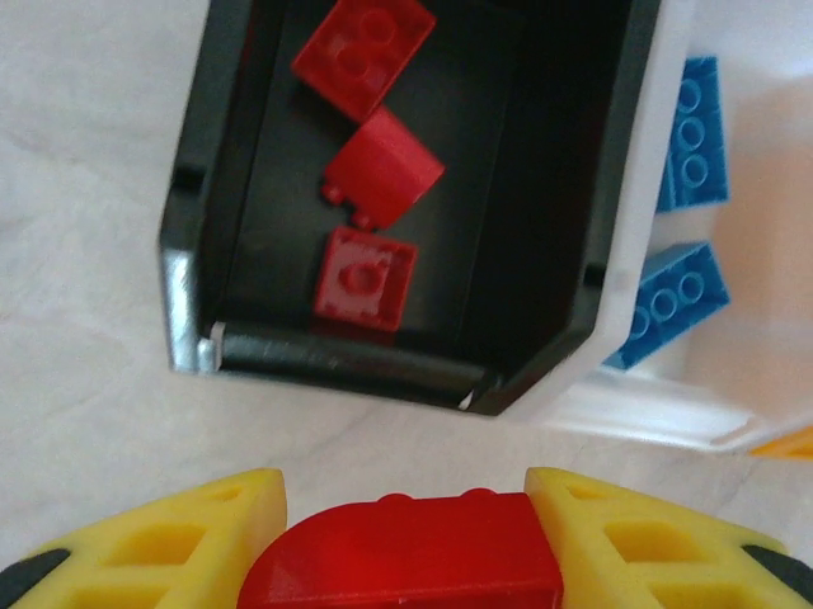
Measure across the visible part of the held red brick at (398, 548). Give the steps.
True size ~ 4.2 cm
Edge pixels: (267, 548), (550, 548)
Apparent size = 550 - 267 = 283 px
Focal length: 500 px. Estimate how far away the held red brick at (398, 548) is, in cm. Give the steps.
Depth = focal length * true size / apparent size = 500 * 4.2 / 283 = 7.4 cm
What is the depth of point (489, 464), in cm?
22.8
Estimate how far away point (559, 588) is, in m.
0.069
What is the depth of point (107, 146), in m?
0.183
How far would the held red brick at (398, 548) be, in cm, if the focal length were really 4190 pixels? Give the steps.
Depth = focal length * true size / apparent size = 4190 * 4.2 / 283 = 62.2 cm
